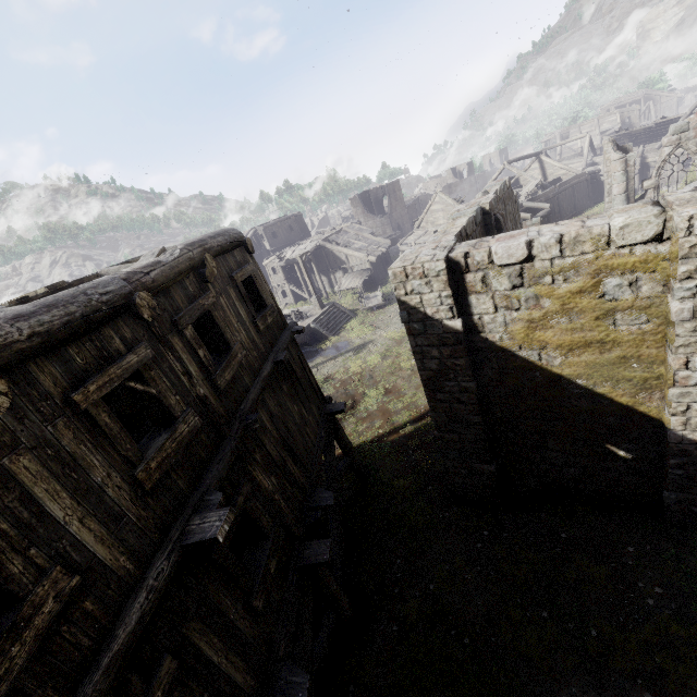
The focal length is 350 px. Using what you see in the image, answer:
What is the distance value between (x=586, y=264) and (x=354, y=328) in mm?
20016

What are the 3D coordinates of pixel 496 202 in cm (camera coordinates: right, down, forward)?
(476, -473, 1124)

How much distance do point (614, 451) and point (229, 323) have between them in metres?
8.70

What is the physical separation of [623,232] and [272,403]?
23.3ft

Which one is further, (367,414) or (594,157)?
(594,157)

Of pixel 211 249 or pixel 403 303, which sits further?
pixel 403 303

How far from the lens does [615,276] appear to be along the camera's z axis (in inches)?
234

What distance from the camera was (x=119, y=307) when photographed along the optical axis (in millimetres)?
4559

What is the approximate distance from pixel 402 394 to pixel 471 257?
11.6 m

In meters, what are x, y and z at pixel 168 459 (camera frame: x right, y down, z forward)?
(-2.33, 1.43, 4.50)

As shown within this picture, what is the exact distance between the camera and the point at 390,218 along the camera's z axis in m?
52.0

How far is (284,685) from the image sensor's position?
489 centimetres

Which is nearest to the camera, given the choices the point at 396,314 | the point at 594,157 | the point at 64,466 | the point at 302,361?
the point at 64,466

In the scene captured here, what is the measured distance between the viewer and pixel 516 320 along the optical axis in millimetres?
7125

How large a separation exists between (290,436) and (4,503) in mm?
5346

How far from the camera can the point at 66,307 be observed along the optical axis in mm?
3898

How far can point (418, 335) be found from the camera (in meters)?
8.17

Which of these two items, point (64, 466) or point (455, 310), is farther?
point (455, 310)

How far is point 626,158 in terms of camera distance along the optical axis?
1895 centimetres

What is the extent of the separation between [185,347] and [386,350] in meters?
17.3

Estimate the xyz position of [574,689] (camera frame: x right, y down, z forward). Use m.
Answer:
(3.89, 5.87, 6.00)

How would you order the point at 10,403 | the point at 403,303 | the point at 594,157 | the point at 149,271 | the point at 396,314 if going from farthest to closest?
1. the point at 594,157
2. the point at 396,314
3. the point at 403,303
4. the point at 149,271
5. the point at 10,403

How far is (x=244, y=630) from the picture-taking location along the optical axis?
4902 mm
